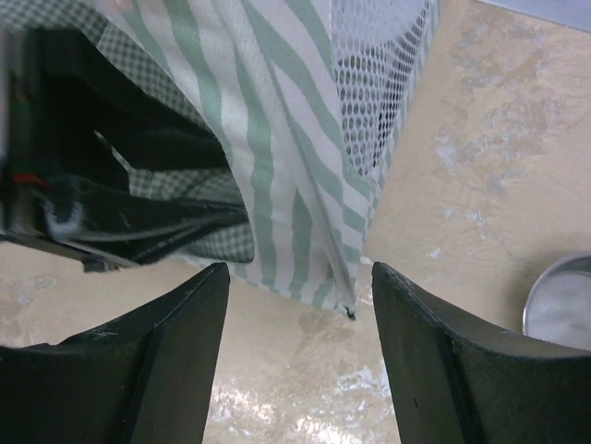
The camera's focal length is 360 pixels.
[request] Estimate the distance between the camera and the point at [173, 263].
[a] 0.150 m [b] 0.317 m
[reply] b
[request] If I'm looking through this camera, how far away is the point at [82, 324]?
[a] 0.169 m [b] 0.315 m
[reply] b
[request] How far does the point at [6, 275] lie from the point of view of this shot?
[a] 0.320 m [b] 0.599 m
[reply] a
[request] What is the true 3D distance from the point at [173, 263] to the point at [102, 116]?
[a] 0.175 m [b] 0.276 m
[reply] a
